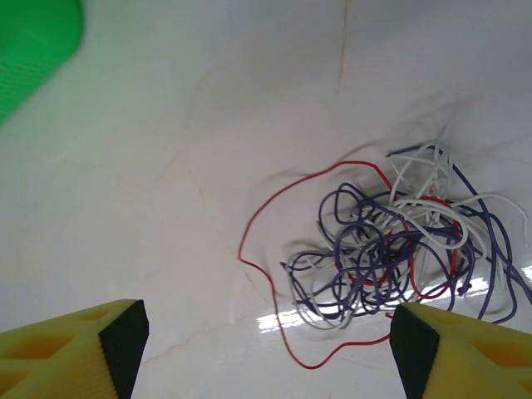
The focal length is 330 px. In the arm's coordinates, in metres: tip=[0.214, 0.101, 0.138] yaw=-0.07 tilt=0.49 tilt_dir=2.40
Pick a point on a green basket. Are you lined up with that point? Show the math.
Green basket: pixel (41, 31)
Where the gripper would land: (344, 222)
Offset right in the picture ≈ -0.210 m
Offset up in the picture ≈ 0.128 m
Picture right, in the arm's axes = (cos(yaw), sin(yaw)) = (cos(-0.07), sin(-0.07)) = (0.998, -0.070)
Picture up, in the arm's axes = (-sin(yaw), cos(yaw)) = (0.070, 0.998)
Move = offset right · picture right + offset up · picture up = -0.210 · (0.998, -0.070) + 0.128 · (0.070, 0.998) = (-0.201, 0.142) m
Target = tip + move = (0.214, 0.101) + (-0.201, 0.142) = (0.013, 0.243) m
Length of the move = √((-0.201)² + 0.142²) = 0.246 m
Lined up (within 0.02 m)? 0.246 ≥ 0.02, so no
